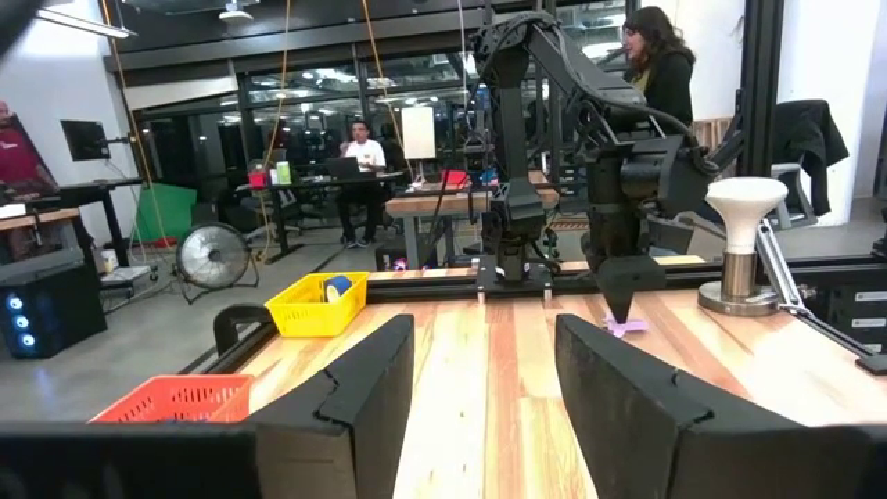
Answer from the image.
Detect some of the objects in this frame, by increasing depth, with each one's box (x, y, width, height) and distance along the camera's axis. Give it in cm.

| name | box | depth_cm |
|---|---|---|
| red plastic basket | [90, 376, 164, 47] | 44.0 |
| yellow plastic basket | [265, 272, 105, 65] | 64.0 |
| tape roll | [324, 276, 28, 28] | 71.8 |
| red plastic basket | [441, 170, 27, 19] | 232.4 |
| black jacket | [773, 100, 75, 116] | 246.6 |
| office chair | [693, 115, 125, 116] | 252.5 |
| black computer tower | [0, 262, 107, 97] | 276.2 |
| black monitor | [61, 121, 50, 40] | 345.5 |
| silver floor fan | [176, 222, 83, 83] | 348.5 |
| black laptop | [324, 157, 49, 23] | 394.6 |
| office chair | [236, 184, 66, 59] | 473.5 |
| office chair | [294, 189, 37, 37] | 474.4 |
| green board | [132, 183, 65, 60] | 496.6 |

